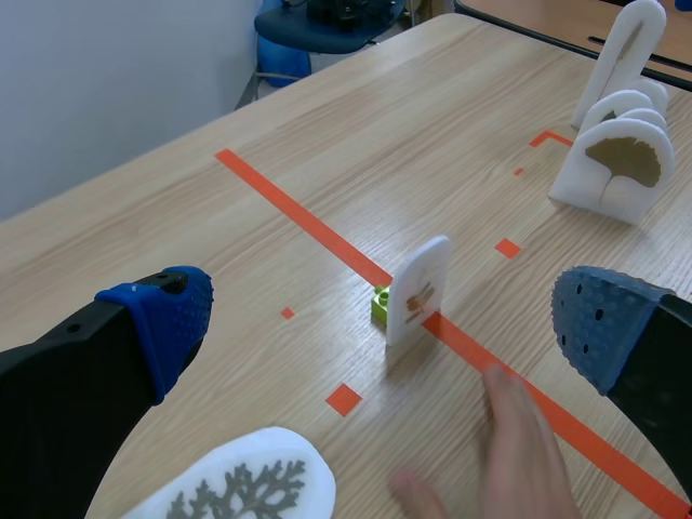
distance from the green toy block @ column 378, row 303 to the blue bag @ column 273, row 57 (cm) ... 156.2
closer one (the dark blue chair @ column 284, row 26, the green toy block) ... green toy block
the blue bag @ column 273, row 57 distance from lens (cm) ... 163.5
